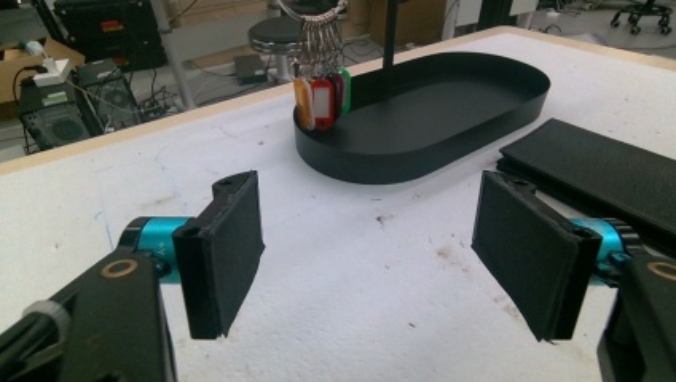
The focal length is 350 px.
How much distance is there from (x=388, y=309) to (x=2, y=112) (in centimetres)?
212.9

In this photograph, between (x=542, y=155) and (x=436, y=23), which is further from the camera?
(x=436, y=23)

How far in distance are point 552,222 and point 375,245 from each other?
16.4 cm

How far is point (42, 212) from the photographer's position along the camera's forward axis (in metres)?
0.278

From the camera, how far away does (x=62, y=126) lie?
119.7 centimetres

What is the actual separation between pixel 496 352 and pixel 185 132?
34.3cm

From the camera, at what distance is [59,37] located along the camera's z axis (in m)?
2.173

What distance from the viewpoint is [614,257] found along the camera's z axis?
7.4 centimetres

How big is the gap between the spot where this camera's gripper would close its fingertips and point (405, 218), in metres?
0.147

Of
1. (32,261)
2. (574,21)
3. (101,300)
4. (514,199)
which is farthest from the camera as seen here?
(574,21)

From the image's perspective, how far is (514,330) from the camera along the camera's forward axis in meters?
0.185

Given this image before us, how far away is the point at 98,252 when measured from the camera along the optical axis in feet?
0.790

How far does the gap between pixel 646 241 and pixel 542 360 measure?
0.123 meters

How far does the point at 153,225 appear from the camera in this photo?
0.081 m

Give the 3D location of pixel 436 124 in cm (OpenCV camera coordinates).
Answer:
(10.1, -6.8, 35.9)

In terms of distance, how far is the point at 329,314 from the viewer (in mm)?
197

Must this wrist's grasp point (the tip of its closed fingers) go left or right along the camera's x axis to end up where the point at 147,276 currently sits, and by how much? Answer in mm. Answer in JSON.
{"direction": "left", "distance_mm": 46}

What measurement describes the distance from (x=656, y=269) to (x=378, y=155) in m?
0.208

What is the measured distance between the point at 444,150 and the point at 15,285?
31.9 cm

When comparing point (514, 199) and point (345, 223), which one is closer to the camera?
point (514, 199)

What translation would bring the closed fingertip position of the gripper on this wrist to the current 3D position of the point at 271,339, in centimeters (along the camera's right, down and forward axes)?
(-4.5, 7.3, 7.3)

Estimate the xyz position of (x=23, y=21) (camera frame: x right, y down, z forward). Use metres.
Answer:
(-1.892, -1.018, 2.070)

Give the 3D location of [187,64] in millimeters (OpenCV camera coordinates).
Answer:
(-1002, -839, 2284)

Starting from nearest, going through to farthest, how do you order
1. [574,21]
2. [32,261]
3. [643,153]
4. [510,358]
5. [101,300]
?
1. [101,300]
2. [510,358]
3. [32,261]
4. [643,153]
5. [574,21]

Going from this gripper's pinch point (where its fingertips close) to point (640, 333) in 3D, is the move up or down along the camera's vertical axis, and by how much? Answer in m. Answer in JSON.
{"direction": "down", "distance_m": 0.017}

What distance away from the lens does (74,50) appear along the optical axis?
7.144 feet

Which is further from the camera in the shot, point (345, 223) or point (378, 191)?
point (378, 191)
